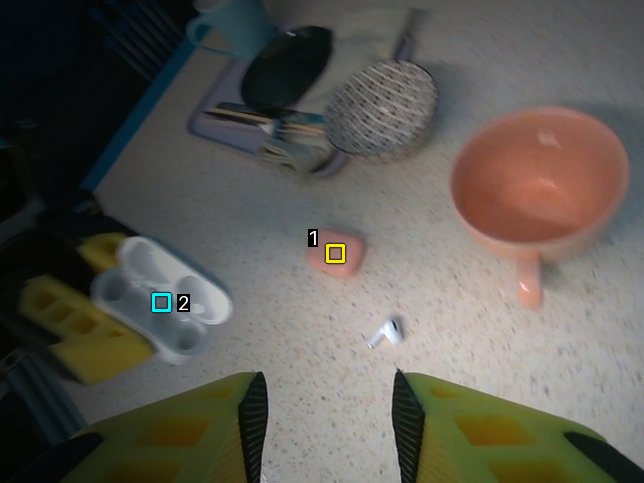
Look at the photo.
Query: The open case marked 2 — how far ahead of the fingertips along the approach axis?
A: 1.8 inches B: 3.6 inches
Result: B
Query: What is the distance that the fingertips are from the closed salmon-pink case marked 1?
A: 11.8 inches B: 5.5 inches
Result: A
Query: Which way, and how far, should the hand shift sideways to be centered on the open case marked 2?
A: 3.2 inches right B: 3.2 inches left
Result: B
